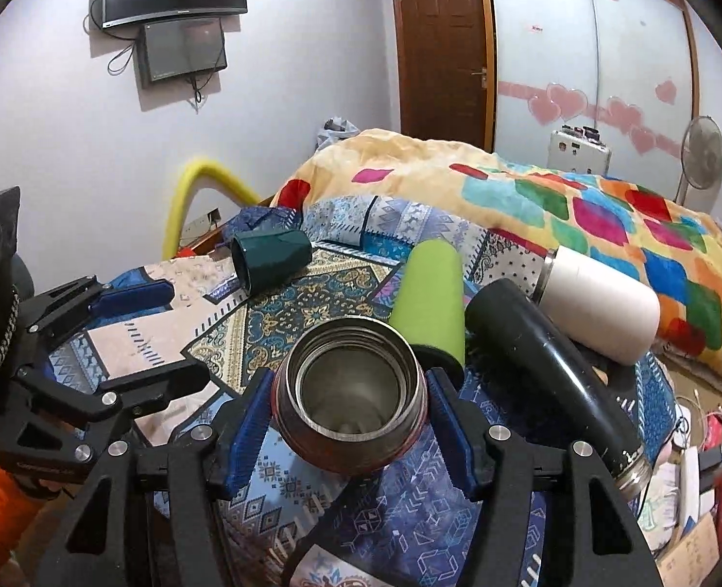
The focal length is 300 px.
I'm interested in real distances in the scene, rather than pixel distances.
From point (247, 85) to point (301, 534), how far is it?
1645 millimetres

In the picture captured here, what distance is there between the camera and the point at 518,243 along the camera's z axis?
1.558 feet

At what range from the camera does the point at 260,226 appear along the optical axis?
0.73 metres

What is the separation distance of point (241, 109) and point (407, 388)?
5.101ft

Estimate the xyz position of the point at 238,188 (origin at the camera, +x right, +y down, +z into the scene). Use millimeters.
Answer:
(-592, -517, 1322)

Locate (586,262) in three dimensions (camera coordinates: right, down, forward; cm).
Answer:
(21.4, -3.1, 22.4)

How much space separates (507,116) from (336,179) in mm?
1595

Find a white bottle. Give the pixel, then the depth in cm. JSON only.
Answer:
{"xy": [599, 309], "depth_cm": 20.4}

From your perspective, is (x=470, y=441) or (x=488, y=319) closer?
(x=470, y=441)

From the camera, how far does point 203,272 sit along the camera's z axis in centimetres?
56.9

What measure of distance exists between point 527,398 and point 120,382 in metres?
0.24

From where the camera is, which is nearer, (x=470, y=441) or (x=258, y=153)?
(x=470, y=441)

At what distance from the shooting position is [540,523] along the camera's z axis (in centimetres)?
12.9

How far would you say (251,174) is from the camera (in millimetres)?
1395

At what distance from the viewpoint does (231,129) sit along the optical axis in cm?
118.7

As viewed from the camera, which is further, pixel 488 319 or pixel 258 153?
pixel 258 153

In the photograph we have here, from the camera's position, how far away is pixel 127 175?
32.78 inches

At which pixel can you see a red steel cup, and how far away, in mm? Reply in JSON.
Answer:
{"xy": [352, 397], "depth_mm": 106}

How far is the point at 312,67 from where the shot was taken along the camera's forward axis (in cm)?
146.6

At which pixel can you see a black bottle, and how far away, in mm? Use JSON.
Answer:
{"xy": [556, 367], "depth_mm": 167}
